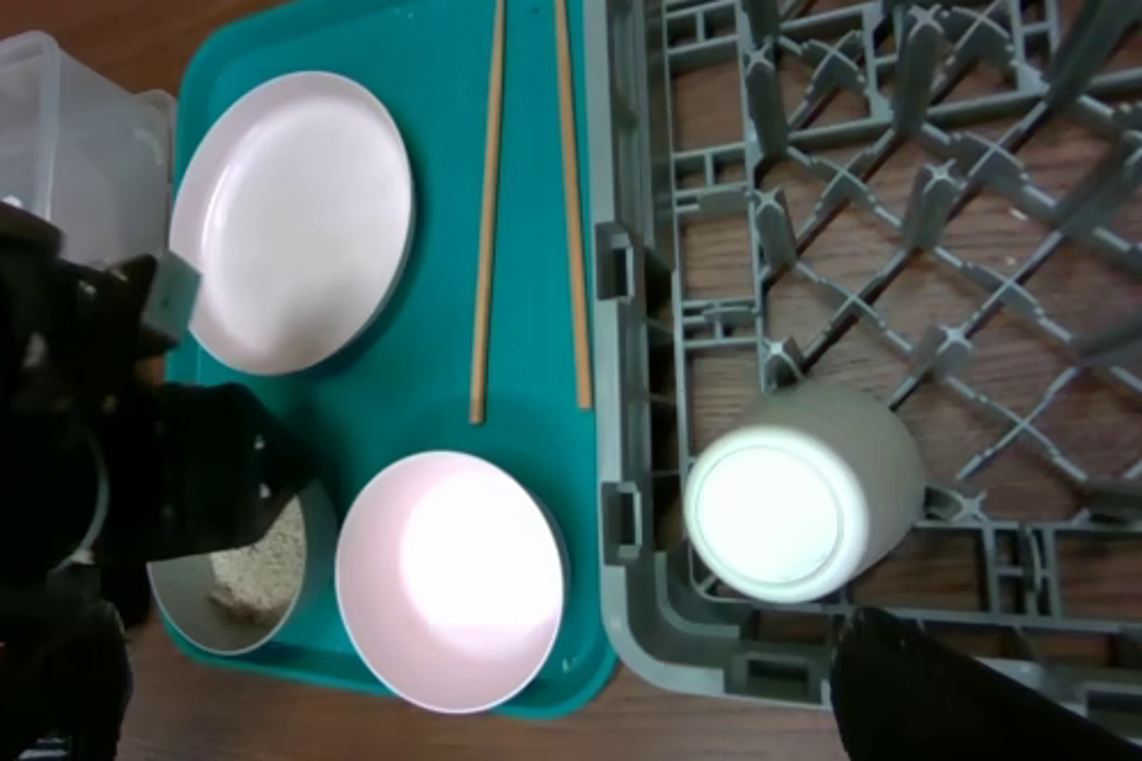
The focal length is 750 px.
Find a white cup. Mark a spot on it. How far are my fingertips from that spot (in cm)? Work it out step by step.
Where the fingertips would meet: at (475, 646), depth ≈ 9.5 cm
White cup: at (808, 487), depth ≈ 22.3 cm
Forward = object depth - fingertip depth = 22.3 - 9.5 = 12.8 cm
Right of the fingertips ≈ 10.0 cm
Down from the fingertips ≈ -0.1 cm
Total distance = √(forward² + right² + down²) = √(12.8² + 10.0² + (-0.1)²) = 16.2 cm
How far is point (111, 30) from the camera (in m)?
0.575
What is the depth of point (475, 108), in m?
0.415
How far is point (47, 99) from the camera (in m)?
0.430
